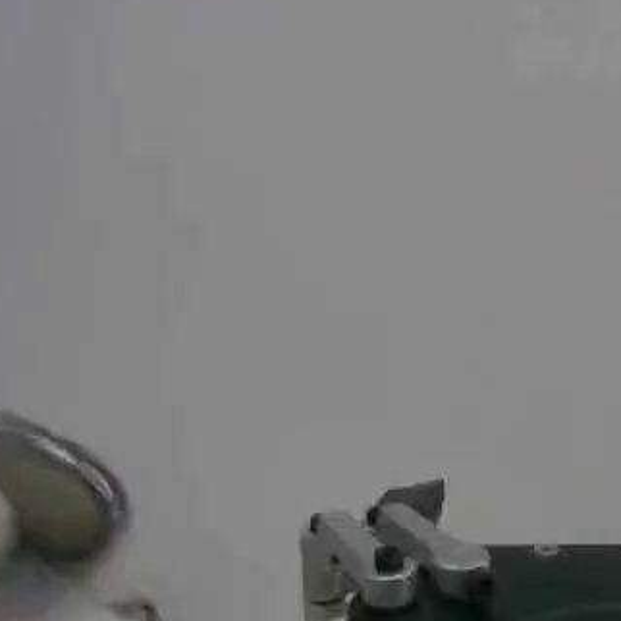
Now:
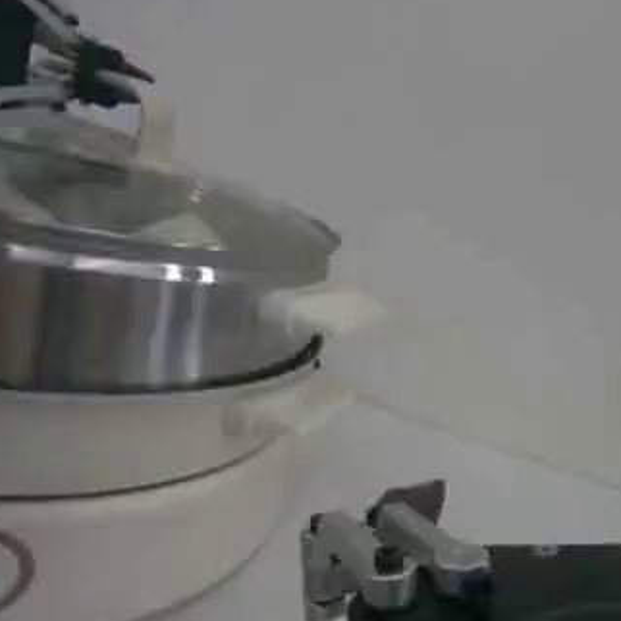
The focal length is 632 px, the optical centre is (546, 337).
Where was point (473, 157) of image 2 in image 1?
[371, 387]
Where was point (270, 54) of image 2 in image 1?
[168, 254]
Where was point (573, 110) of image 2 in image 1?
[485, 349]
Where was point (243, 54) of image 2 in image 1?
[140, 251]
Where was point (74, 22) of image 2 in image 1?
out of view
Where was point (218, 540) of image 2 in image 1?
out of view
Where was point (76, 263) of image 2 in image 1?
out of view
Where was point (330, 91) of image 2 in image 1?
[225, 299]
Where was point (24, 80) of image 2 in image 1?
out of view
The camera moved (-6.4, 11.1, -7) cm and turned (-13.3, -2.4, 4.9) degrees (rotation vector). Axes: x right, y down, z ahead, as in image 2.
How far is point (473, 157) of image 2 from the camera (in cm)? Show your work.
In image 1: (371, 387)
Lens distortion: small
Without the rotation = (371, 387) rotated by (13.3, 2.4, -4.9) degrees = (397, 254)
Shift in y = 254 - 157 = 97 px
Pixels from centre = 254 - 337 = -83 px
Depth = (focal length * move down - pixels from centre * move ahead) / shift = (632 * 11.1 - (-83) * (-7)) / 97 = (7015.2 - 581) / 97 = 6434.2 / 97 = 66.3 cm
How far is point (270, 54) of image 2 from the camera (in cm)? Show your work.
In image 1: (168, 254)
Lens distortion: small
Without the rotation = (168, 254) rotated by (13.3, 2.4, -4.9) degrees = (172, 135)
Shift in x = 172 - 270 = -98 px
Pixels from centre = 172 - 546 = -374 px
Depth = (focal length * move right - pixels from centre * move ahead) / shift = (632 * (-6.4) - (-374) * (-7)) / (-98) = (-4044.8 - 2618) / (-98) = -6662.8 / (-98) = 68.0 cm
